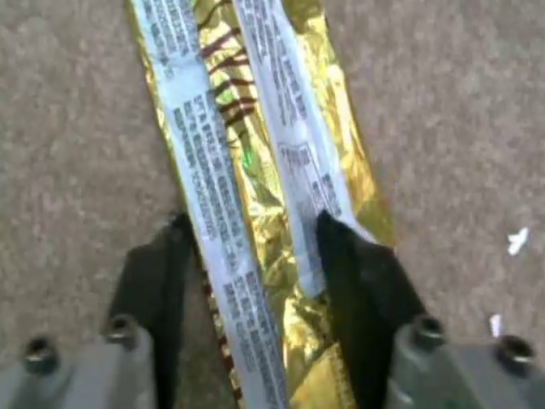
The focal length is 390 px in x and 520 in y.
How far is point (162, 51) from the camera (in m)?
0.125
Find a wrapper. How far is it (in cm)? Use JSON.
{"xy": [243, 73], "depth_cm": 12.0}
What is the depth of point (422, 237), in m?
0.146
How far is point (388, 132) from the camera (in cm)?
14.7
